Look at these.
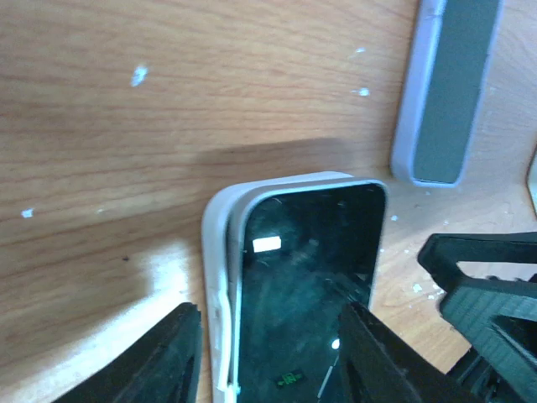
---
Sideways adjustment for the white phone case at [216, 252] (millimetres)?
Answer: left by 17 millimetres
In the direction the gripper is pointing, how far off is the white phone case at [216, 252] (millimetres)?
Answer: 16 millimetres
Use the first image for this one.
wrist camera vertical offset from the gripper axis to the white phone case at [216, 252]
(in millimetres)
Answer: up by 14 millimetres
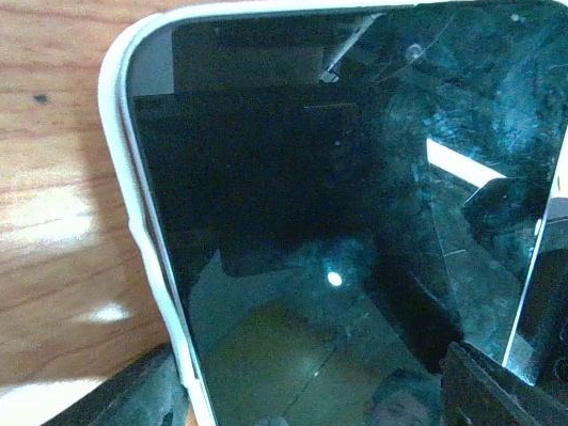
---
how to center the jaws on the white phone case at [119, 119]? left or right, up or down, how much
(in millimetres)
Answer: left by 31 millimetres and up by 58 millimetres
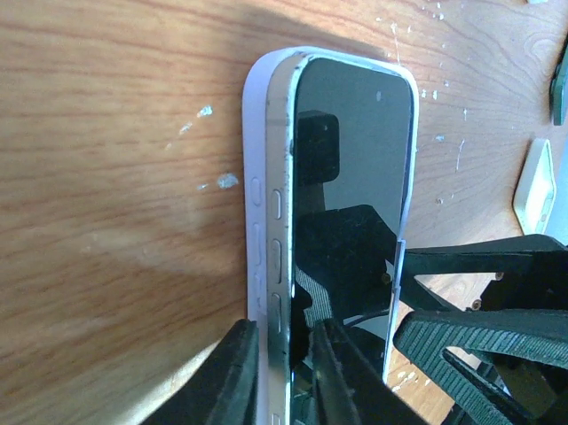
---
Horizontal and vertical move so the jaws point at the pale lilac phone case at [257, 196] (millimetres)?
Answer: left by 7 millimetres and up by 39 millimetres
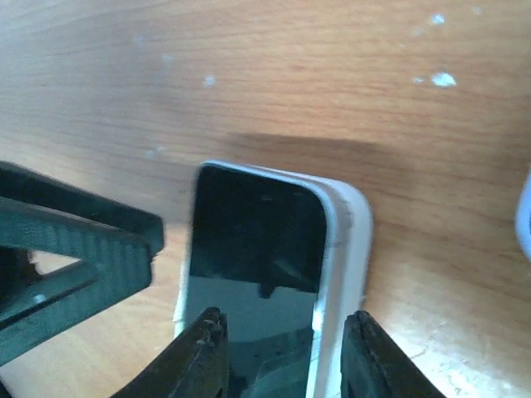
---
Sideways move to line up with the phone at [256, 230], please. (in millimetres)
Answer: left by 10 millimetres
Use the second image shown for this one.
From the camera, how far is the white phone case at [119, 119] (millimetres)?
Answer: 65 millimetres
